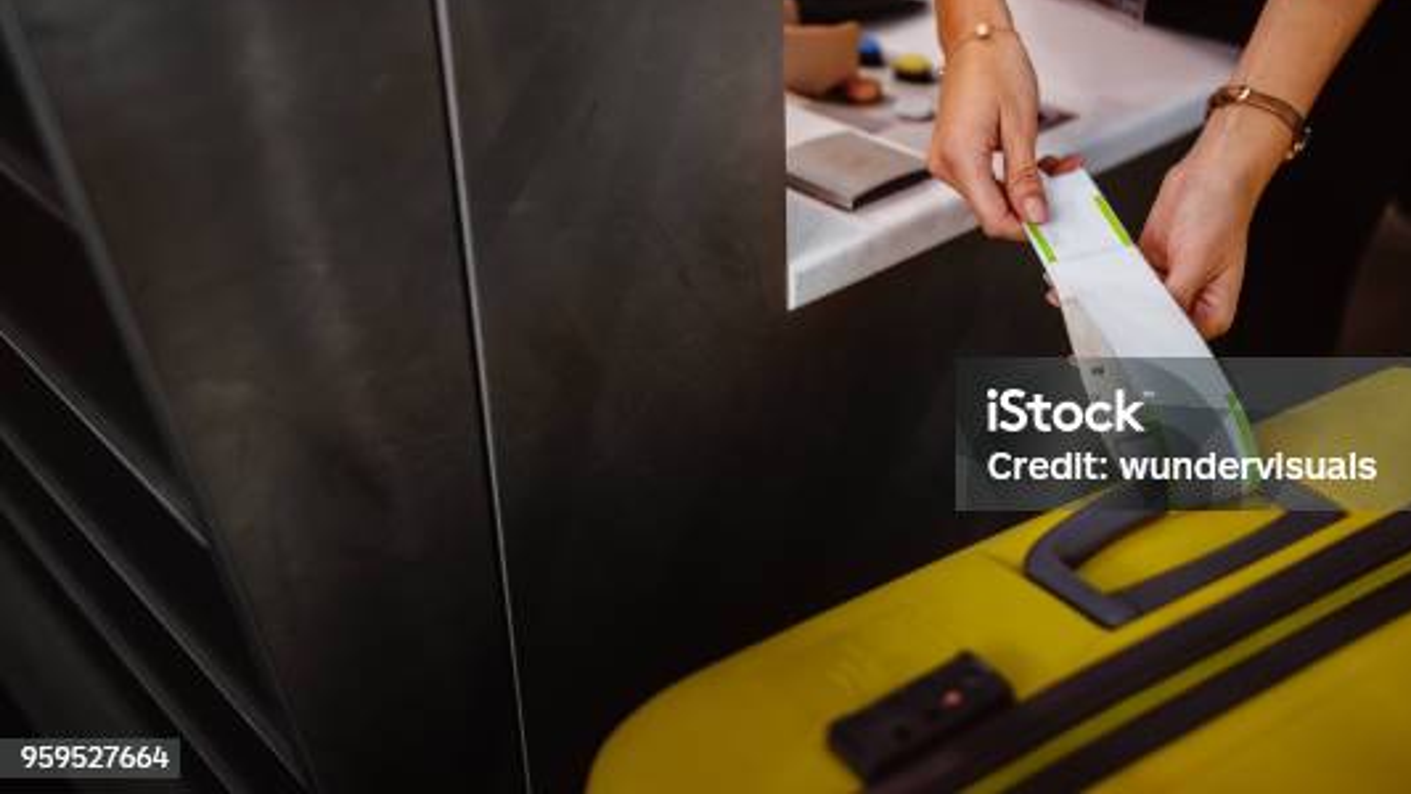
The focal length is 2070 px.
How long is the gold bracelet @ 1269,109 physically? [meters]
0.064 meters
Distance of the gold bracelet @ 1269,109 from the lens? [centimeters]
130.2 centimeters
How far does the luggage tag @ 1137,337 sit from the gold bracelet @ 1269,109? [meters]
0.226 meters
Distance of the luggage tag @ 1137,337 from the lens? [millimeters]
1157 millimeters
